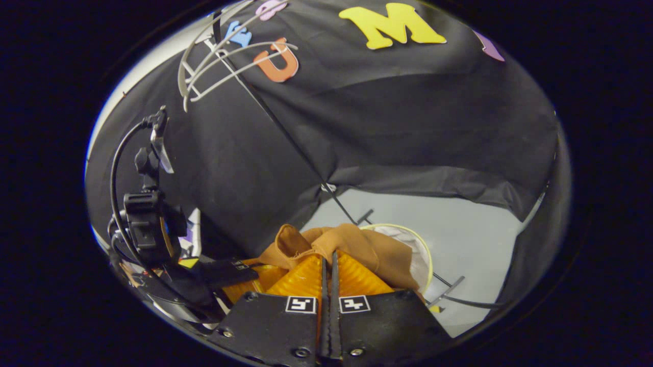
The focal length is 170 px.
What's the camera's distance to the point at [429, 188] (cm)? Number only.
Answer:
88.2
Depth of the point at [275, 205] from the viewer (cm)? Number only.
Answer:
124.6
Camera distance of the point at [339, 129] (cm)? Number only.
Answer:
87.0
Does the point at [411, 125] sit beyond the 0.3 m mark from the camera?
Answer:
yes
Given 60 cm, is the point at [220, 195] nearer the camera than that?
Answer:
no
